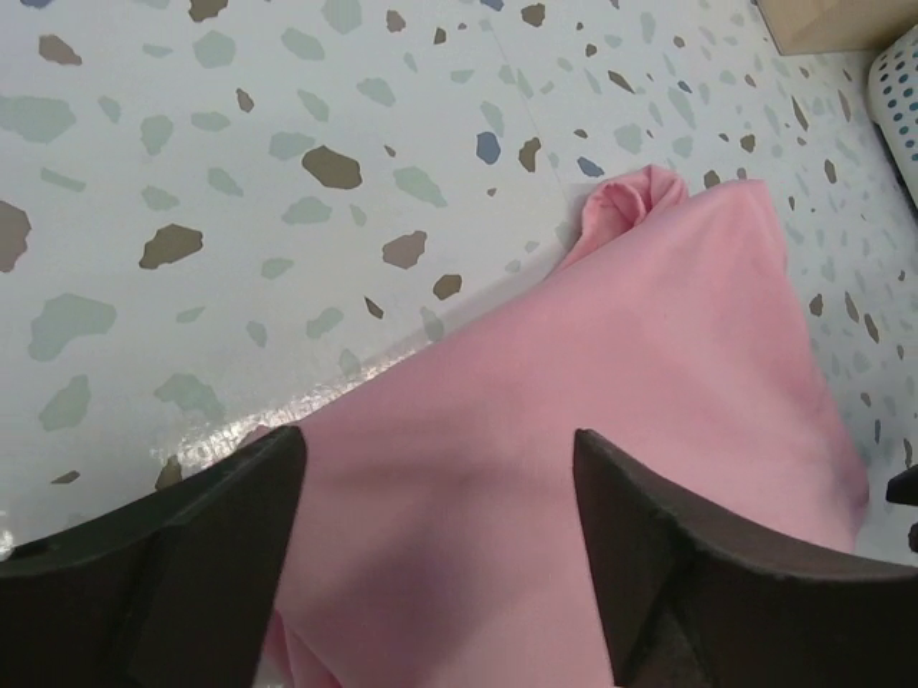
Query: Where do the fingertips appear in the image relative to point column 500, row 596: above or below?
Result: above
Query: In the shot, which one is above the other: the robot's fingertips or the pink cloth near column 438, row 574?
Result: the robot's fingertips
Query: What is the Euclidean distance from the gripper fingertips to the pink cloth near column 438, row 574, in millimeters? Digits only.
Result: 44
